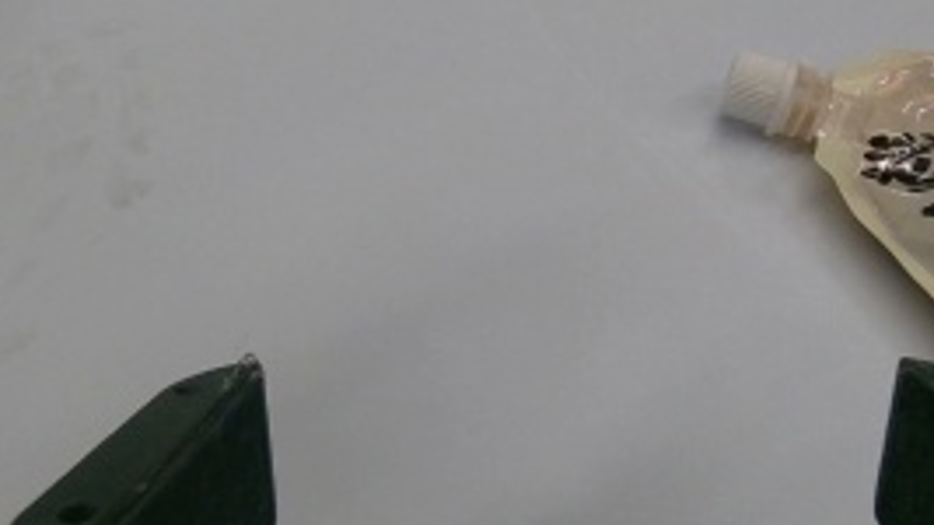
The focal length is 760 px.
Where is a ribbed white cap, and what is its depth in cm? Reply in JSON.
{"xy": [764, 78], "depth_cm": 20.4}
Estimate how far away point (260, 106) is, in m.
0.237
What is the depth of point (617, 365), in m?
0.173
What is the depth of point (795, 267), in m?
0.186
